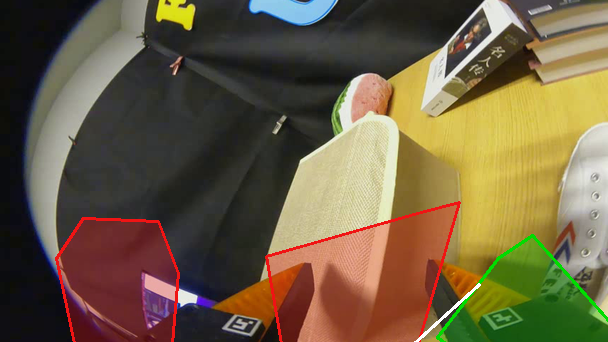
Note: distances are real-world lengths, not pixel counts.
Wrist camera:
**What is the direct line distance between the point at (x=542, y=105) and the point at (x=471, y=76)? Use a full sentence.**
The segment joining the point at (x=542, y=105) and the point at (x=471, y=76) has a length of 4.8 inches.

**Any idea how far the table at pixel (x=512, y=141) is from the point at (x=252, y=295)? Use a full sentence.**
Between the table at pixel (x=512, y=141) and the point at (x=252, y=295), the distance is 13.2 inches.

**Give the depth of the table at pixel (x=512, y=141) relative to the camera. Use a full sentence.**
Seen from the camera, the table at pixel (x=512, y=141) lies at a depth of 8.3 inches.

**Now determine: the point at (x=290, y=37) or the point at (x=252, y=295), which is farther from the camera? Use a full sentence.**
Depth comparison of the point at (x=290, y=37) and the point at (x=252, y=295): the farther is the point at (x=290, y=37).

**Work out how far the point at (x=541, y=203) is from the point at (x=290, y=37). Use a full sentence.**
Measured point to point, the point at (x=541, y=203) and the point at (x=290, y=37) are 35.7 inches apart.

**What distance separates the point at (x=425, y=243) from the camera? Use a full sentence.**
Seen from the camera, the point at (x=425, y=243) lies at a depth of 7.6 inches.

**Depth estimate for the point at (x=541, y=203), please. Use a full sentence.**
The camera is separated from the point at (x=541, y=203) by 5.7 inches.

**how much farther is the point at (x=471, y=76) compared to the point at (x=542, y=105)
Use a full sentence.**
Depth-wise, the point at (x=471, y=76) exceeds the point at (x=542, y=105) by 3.2 inches.

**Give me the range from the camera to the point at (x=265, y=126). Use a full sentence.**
In camera coordinates, the point at (x=265, y=126) has a depth of 43.9 inches.

